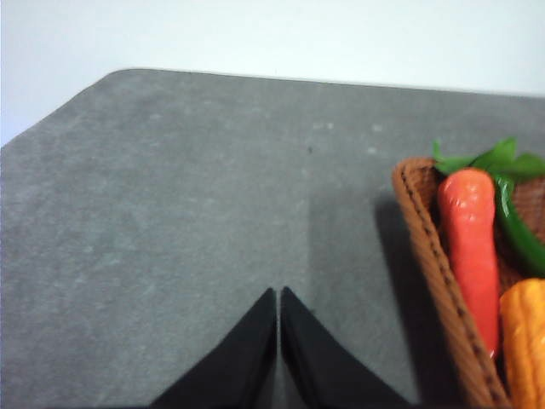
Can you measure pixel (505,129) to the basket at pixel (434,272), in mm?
Around 464 millimetres.
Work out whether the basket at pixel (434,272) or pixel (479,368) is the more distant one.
The basket at pixel (434,272).
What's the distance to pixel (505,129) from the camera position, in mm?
Around 583 millimetres.
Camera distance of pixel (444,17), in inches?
Around 26.0 inches.
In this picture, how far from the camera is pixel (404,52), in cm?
Around 69.5 centimetres.
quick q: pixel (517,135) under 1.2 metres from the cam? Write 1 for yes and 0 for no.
1
